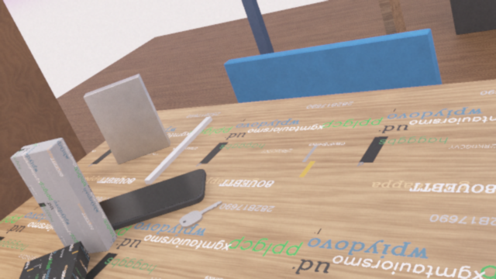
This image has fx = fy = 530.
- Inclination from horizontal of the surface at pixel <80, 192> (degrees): 90°
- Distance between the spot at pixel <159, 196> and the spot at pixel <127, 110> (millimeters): 178 mm
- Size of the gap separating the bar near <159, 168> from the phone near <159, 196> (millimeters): 17 mm
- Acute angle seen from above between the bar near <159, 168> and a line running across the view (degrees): 64°
